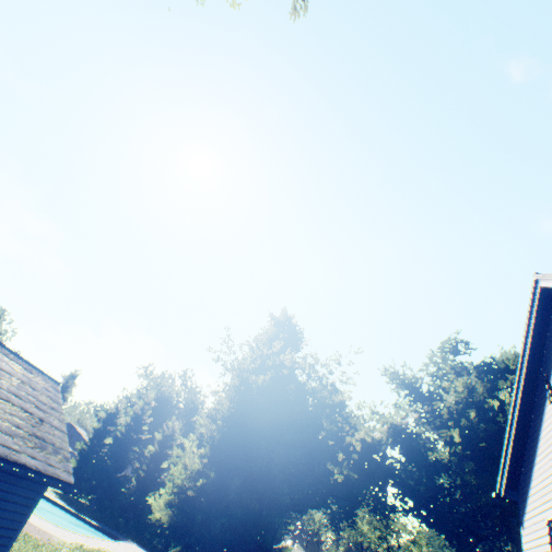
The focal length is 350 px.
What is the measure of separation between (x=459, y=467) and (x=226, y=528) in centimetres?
3137

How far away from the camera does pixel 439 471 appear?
4306 centimetres

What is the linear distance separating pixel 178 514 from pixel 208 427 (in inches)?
268

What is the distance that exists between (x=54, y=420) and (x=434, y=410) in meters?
46.2

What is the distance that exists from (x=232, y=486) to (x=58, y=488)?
69.4 feet

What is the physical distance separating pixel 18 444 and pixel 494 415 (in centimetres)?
4717

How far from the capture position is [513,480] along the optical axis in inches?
457

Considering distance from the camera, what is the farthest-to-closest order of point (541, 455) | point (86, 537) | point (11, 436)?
point (86, 537), point (541, 455), point (11, 436)

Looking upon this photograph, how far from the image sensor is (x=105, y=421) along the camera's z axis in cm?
4663

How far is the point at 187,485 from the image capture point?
92.2ft

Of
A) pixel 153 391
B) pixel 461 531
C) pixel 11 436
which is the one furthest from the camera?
pixel 153 391

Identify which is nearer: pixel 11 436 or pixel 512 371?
pixel 11 436

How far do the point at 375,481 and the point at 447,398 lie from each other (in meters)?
16.0

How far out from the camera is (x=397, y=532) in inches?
2786

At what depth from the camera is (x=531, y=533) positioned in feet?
33.6

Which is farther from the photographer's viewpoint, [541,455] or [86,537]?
[86,537]

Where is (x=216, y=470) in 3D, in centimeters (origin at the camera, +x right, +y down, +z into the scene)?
(-505, 1596, 2904)

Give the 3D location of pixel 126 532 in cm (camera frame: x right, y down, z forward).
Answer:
(-1543, 2606, 3529)

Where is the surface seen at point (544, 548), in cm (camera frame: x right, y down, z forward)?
(643, 658, 934)

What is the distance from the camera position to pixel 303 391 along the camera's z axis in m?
27.9

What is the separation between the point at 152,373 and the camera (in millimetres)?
64255

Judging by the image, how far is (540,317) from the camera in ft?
34.5
